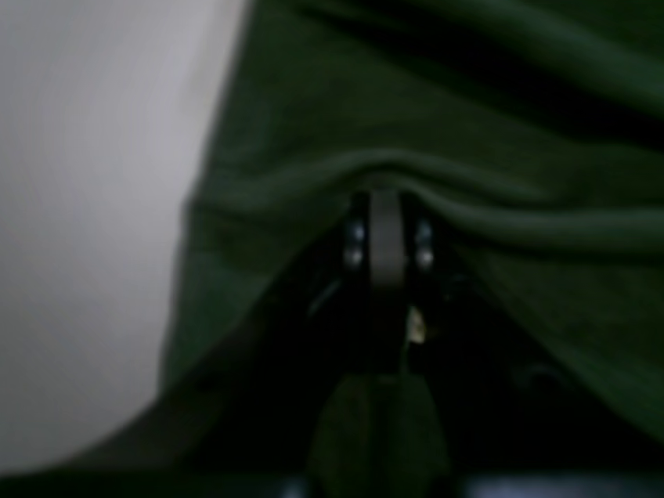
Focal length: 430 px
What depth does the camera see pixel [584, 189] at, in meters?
Looks like 0.115 m.
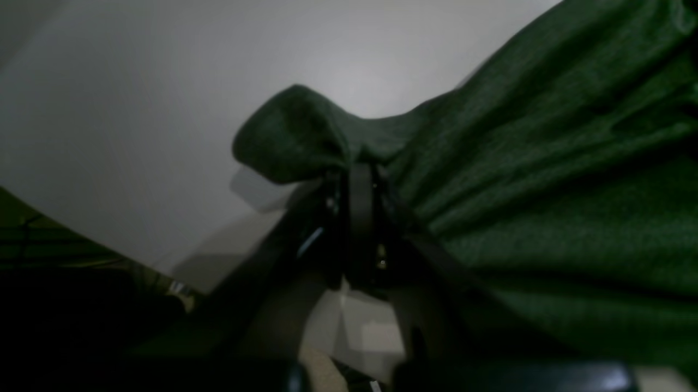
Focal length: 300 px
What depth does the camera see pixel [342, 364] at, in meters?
Looks like 0.148 m.
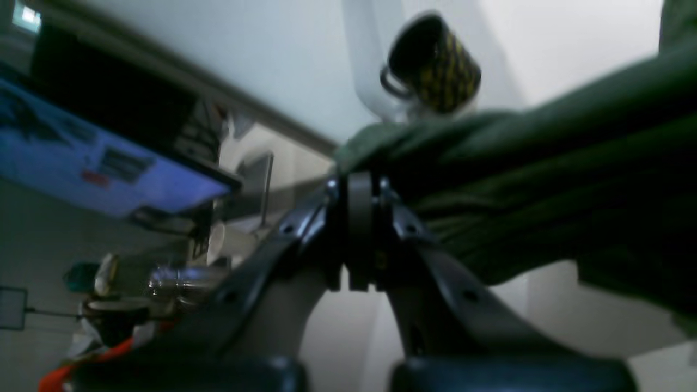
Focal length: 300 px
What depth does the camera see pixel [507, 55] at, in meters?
Looks like 0.367 m.
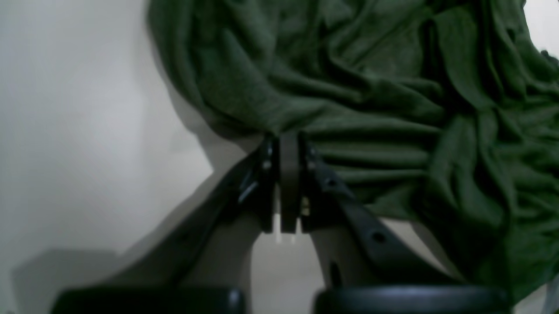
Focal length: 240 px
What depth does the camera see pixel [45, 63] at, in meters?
Looks like 0.108 m.
